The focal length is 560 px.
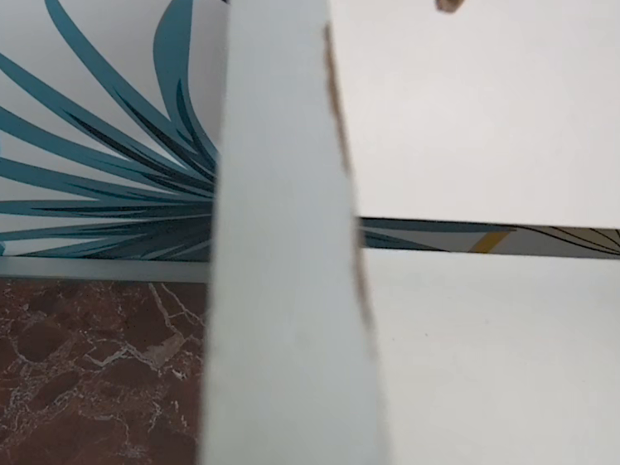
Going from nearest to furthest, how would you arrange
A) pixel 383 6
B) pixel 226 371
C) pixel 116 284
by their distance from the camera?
pixel 226 371 → pixel 383 6 → pixel 116 284

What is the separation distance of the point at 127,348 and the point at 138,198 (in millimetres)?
115

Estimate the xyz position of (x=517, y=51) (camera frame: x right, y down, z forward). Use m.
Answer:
(0.042, -0.035, 0.124)

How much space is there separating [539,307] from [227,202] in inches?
6.23

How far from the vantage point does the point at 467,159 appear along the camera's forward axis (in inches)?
5.67

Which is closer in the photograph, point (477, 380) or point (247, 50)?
point (247, 50)

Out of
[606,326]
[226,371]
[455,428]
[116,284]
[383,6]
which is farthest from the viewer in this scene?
[116,284]

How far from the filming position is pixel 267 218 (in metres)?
0.049

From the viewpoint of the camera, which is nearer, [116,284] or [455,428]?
[455,428]

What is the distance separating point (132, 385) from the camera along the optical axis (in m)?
0.405

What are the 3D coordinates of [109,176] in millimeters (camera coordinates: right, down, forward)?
(-161, -41, 428)

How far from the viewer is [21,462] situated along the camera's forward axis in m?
0.358

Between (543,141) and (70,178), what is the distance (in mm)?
377

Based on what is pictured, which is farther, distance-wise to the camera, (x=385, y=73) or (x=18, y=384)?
(x=18, y=384)

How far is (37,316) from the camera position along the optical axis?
42.9 cm

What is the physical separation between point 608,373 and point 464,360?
4.2 centimetres

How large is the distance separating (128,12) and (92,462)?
11.07 inches

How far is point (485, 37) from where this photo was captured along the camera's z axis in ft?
0.395

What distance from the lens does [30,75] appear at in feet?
1.176

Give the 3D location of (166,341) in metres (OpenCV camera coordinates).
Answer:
(-0.117, 0.082, 0.432)

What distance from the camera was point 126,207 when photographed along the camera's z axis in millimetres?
454

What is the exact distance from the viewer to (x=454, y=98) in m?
0.130

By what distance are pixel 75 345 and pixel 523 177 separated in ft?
1.221
